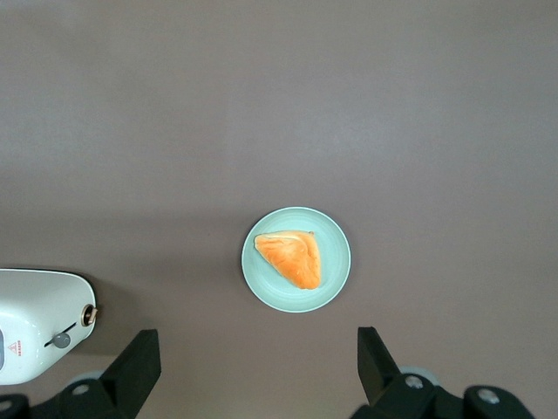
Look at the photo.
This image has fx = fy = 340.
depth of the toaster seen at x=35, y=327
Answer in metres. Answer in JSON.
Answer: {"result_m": 0.490}
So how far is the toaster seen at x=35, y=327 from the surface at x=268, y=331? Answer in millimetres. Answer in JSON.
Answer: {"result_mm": 381}
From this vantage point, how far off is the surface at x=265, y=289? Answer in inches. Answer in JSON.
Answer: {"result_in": 24.8}
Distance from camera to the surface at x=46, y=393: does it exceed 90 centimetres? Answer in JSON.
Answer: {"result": false}
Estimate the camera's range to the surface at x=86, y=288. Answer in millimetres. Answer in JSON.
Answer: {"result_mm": 615}
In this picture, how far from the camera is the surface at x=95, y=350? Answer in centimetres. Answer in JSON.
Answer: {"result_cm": 65.5}
